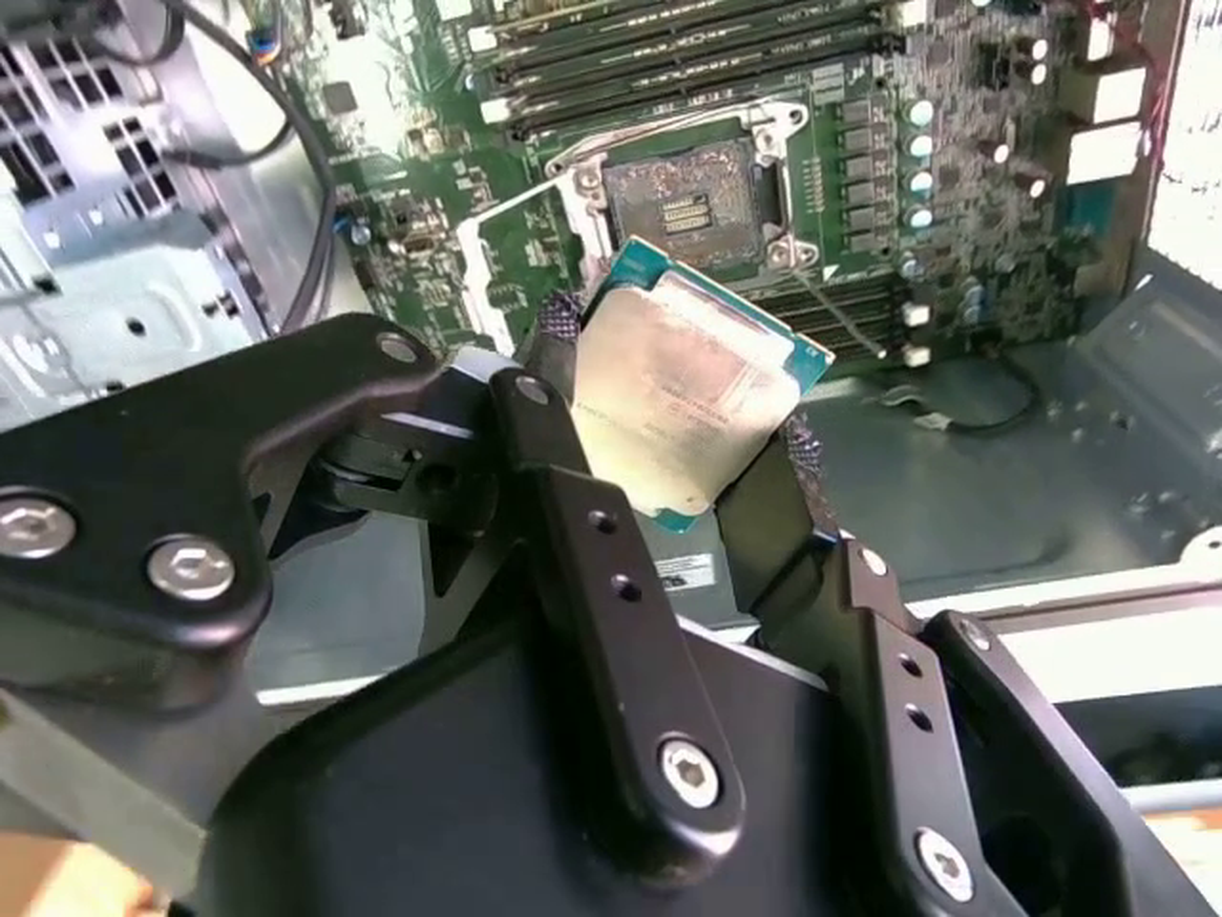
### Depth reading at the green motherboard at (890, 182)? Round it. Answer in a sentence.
The camera depth at the green motherboard at (890, 182) is 30 cm.

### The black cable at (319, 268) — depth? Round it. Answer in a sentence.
The distance between the camera and the black cable at (319, 268) comes out to 28 cm.

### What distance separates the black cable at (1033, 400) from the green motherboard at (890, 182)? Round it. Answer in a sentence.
From the black cable at (1033, 400) to the green motherboard at (890, 182) it is 11 cm.

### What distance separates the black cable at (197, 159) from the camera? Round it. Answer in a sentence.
The black cable at (197, 159) has a depth from the camera of 31 cm.

